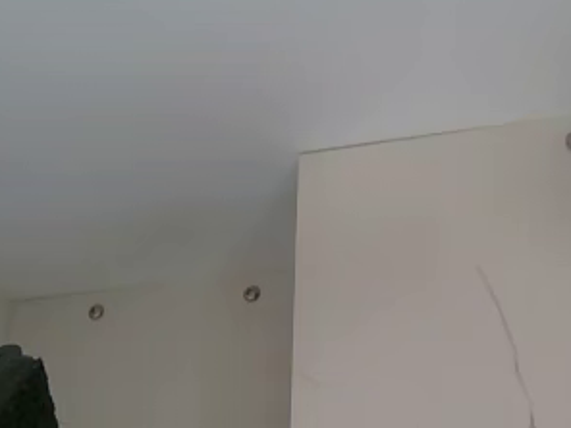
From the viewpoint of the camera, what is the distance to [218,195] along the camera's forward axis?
21.04 inches

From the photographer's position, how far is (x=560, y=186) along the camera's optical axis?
421 millimetres

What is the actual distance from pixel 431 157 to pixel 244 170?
125mm

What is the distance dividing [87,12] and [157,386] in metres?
0.31

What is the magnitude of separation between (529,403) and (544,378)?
1.6cm

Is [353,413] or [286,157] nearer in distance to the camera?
[353,413]

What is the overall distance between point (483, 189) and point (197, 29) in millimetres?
180

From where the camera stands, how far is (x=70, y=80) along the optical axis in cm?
44.2

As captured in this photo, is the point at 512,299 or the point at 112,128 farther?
the point at 112,128

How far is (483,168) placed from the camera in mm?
443

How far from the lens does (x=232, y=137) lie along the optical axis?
478 mm

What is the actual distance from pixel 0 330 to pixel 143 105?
318 millimetres

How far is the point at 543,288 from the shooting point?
0.39 m

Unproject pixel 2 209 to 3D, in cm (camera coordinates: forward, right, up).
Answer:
(56.2, -19.8, 0.2)

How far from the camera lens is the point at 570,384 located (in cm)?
36.3

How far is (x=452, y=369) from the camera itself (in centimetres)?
38.6

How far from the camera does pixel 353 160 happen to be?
1.555 feet

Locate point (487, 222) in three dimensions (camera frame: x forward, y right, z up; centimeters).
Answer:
(42.4, 11.6, -0.5)

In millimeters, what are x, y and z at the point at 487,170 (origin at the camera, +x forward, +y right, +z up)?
(441, 120, 26)

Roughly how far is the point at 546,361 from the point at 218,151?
240 millimetres
